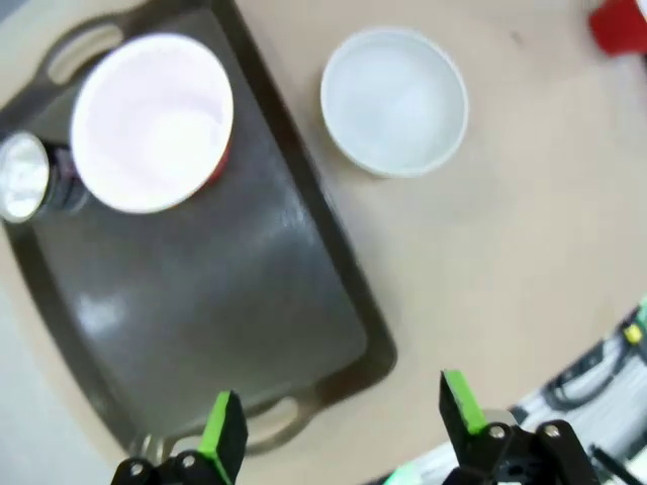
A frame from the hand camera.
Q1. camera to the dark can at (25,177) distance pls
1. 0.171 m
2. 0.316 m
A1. 1

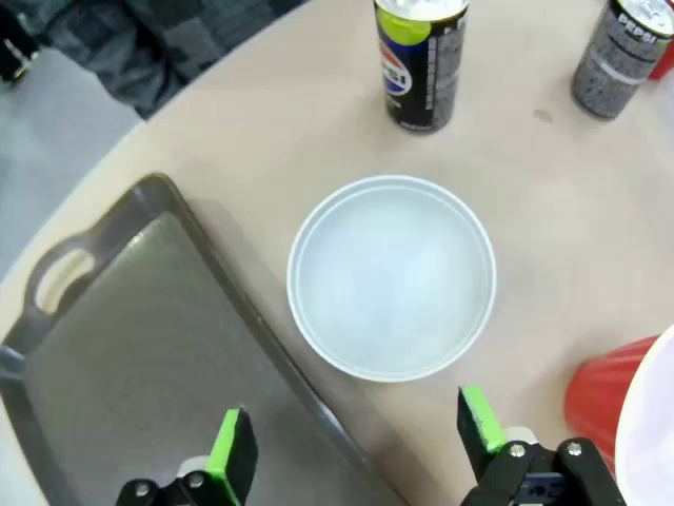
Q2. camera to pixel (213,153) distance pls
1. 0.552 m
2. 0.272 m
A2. 2

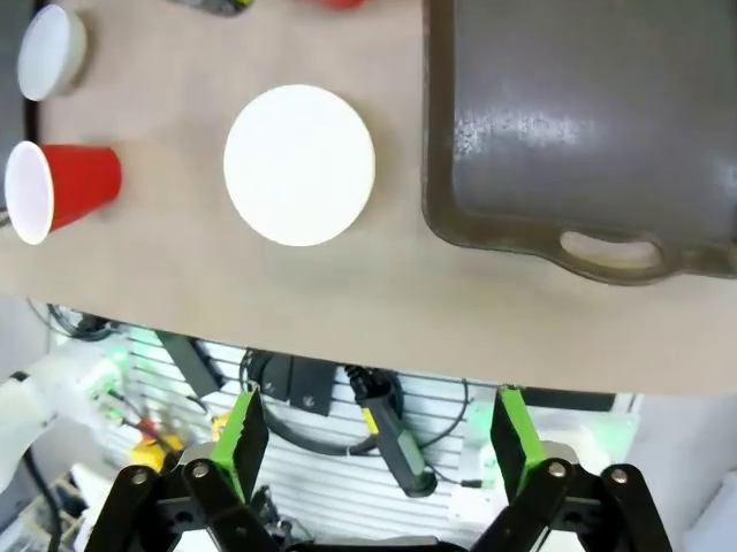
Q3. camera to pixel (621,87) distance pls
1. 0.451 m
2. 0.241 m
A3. 2

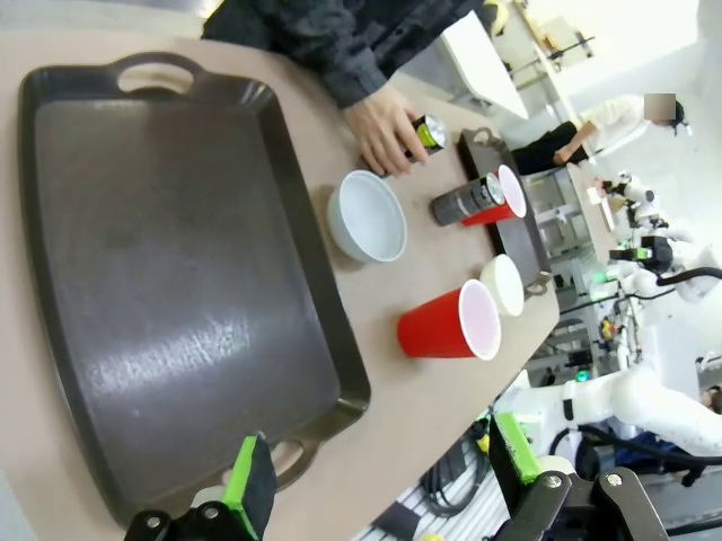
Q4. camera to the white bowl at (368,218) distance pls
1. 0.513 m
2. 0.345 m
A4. 1

